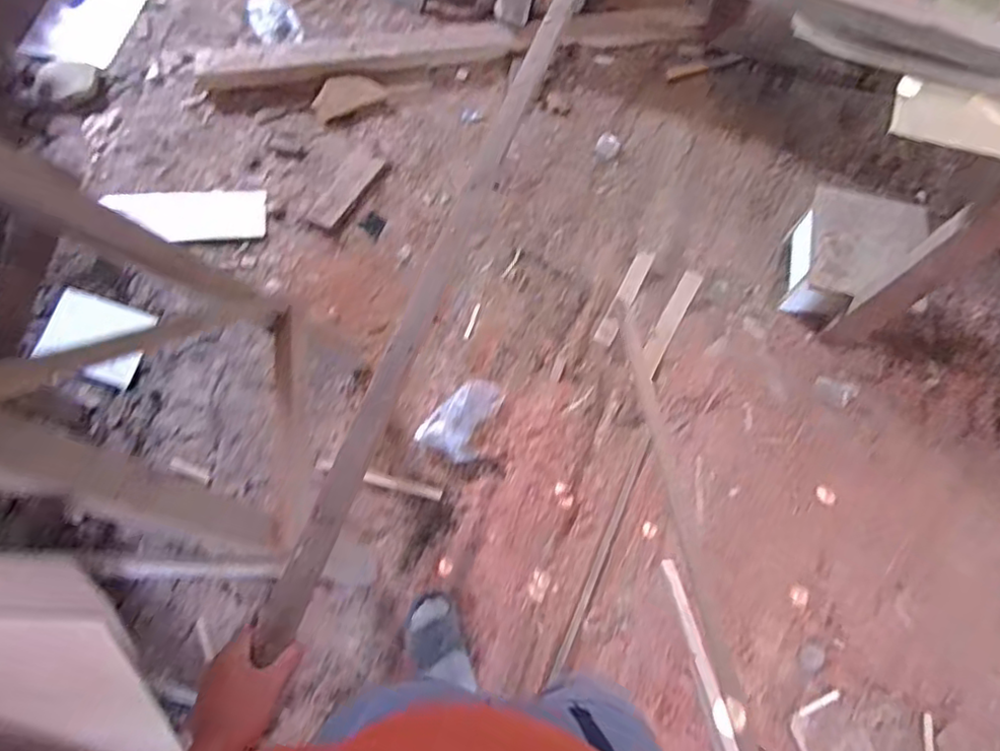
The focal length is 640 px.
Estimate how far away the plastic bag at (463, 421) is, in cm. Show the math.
Edge pixels: (494, 382), (453, 462)
True size ≈ 22.5 cm
Size in the image = √((494 - 453)² + (462 - 382)²) = 90 px
Distance = focal length · true size / size in the image = 640 · 22.5 / 90 = 160.0 cm
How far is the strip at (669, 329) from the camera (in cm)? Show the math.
Edge pixels: (700, 273), (648, 374)
True size ≈ 30.3 cm
Size in the image = √((700 - 648)² + (374 - 273)²) = 114 px
Distance = focal length · true size / size in the image = 640 · 30.3 / 114 = 170.1 cm
